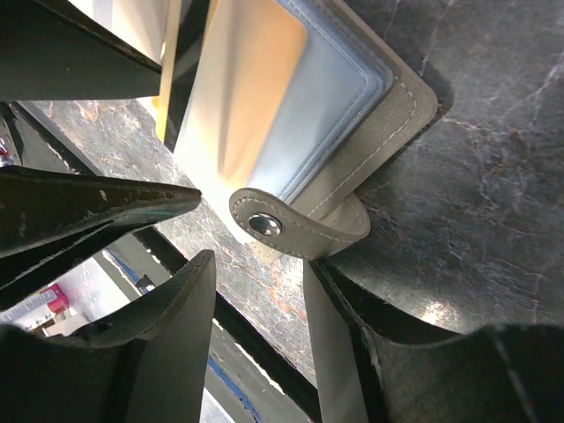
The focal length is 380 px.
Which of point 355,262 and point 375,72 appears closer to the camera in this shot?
point 375,72

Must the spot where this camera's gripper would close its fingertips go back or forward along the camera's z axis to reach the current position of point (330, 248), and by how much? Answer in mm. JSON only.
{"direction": "back", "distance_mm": 31}

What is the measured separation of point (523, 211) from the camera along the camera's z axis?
9.2 cm

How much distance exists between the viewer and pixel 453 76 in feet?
0.290

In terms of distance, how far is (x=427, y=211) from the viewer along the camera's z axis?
10.9 cm

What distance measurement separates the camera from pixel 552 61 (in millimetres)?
76

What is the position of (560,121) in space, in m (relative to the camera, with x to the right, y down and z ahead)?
(0.056, -0.018, 0.079)

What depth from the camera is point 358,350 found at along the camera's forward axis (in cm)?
6.7

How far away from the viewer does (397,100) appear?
93 mm

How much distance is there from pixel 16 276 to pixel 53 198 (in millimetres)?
35

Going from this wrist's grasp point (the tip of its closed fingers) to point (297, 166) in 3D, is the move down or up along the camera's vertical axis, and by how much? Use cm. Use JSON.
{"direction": "up", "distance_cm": 3.2}

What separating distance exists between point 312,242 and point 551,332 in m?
0.080

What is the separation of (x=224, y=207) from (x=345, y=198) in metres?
0.060

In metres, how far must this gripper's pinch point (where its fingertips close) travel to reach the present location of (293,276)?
0.025

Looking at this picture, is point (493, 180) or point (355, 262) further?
point (355, 262)

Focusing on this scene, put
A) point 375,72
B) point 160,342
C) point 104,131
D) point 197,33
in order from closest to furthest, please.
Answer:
point 160,342 → point 375,72 → point 197,33 → point 104,131

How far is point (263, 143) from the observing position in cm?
12.4

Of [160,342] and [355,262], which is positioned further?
[355,262]

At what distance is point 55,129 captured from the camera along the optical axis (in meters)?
0.318

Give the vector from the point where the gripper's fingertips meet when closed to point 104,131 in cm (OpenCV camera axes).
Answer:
(-10.3, -6.8, 8.5)

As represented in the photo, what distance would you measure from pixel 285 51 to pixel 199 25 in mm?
35

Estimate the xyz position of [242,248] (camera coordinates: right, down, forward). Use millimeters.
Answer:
(-19, 18, 186)

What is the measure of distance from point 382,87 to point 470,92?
0.76 inches

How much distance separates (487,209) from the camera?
3.83 inches

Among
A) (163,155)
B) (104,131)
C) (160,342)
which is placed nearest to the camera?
(160,342)

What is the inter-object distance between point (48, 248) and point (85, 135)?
180 mm

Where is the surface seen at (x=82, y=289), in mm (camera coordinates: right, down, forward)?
(-280, 109, 518)
